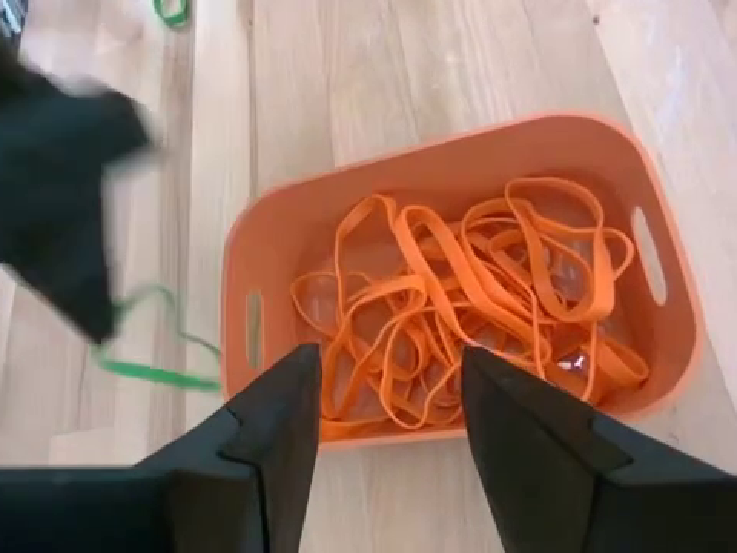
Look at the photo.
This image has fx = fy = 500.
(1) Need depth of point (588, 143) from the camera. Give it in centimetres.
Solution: 17.2
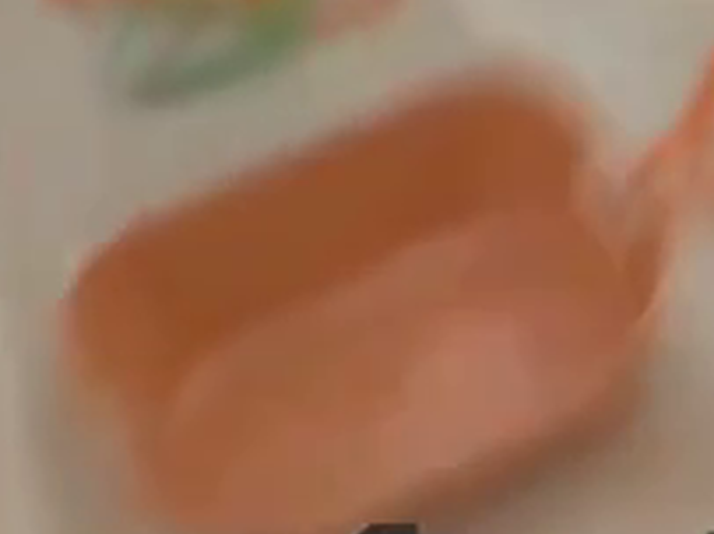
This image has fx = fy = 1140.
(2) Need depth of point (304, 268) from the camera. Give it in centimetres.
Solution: 35.5
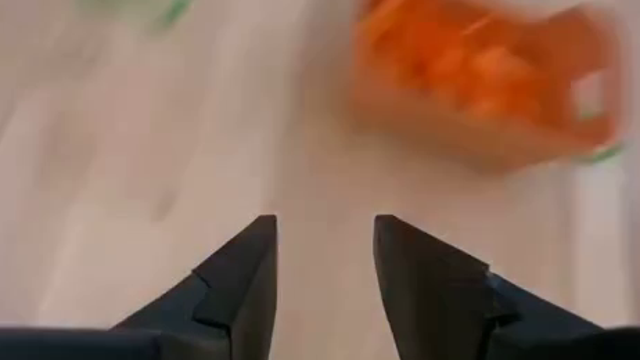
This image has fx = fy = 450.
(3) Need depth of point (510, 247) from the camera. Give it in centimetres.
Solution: 28.0
